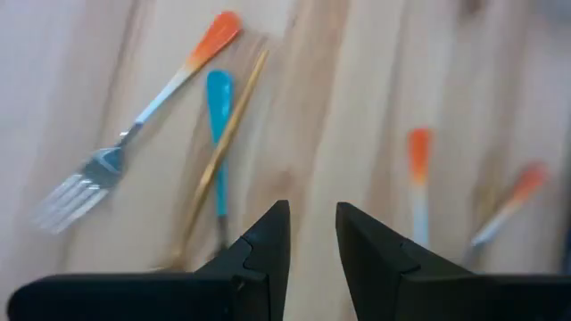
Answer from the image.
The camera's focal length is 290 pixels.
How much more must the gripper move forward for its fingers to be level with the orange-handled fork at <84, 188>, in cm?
Around 6.5 cm forward.
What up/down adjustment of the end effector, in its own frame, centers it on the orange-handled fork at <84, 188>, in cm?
For the arm to point straight at the orange-handled fork at <84, 188>, its up/down shift in the end effector's frame is 2.0 cm down.
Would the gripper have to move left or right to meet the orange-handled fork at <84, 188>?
The answer is left.
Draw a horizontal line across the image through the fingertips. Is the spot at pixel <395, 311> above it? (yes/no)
No.
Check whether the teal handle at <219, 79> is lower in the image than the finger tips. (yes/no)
No.
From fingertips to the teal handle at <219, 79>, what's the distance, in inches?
5.0 in from the fingertips.
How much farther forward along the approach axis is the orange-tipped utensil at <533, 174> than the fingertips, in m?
Approximately 0.133 m.
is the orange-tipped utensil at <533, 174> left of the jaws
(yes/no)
No
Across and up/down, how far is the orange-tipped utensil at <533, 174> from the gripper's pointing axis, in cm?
Move the gripper 20.1 cm right and 3.8 cm down.
